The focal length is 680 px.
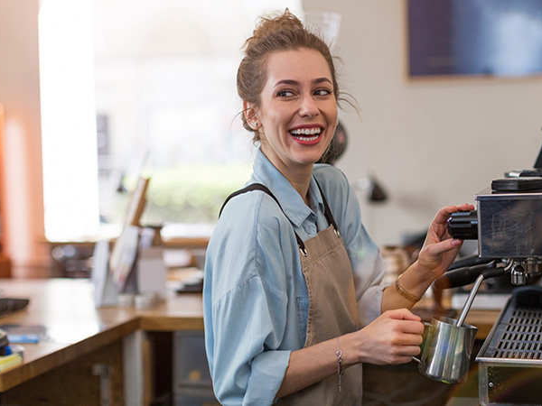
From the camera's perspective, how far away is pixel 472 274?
4.45 ft

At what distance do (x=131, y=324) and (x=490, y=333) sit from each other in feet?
4.07

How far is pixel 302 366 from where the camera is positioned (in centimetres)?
118

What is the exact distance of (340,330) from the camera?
53.7 inches

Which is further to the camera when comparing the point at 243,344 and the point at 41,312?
the point at 41,312

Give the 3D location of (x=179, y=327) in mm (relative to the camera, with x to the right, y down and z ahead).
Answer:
(-290, 394, 2173)

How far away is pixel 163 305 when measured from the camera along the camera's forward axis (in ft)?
7.83

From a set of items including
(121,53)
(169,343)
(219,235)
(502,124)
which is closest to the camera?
(219,235)

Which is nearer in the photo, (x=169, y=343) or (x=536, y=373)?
(x=536, y=373)

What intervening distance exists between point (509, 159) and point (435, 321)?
3101 millimetres

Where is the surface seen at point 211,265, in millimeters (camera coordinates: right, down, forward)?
(-111, 118, 1287)

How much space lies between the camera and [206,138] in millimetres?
5937

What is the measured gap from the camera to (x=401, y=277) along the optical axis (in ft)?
4.77

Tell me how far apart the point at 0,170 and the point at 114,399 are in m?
4.18

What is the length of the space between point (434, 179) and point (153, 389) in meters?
2.39

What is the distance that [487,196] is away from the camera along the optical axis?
3.41 feet

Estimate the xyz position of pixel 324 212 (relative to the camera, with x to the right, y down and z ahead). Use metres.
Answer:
(0.12, 0.02, 1.46)

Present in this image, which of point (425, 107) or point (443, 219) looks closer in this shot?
point (443, 219)

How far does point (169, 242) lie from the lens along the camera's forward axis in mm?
5590

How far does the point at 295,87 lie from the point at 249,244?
12.4 inches

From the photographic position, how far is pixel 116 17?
6054 mm

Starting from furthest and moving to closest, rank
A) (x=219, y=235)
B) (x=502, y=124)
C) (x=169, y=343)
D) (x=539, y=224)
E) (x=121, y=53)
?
(x=121, y=53) → (x=502, y=124) → (x=169, y=343) → (x=219, y=235) → (x=539, y=224)

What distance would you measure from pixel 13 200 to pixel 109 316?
14.1 feet
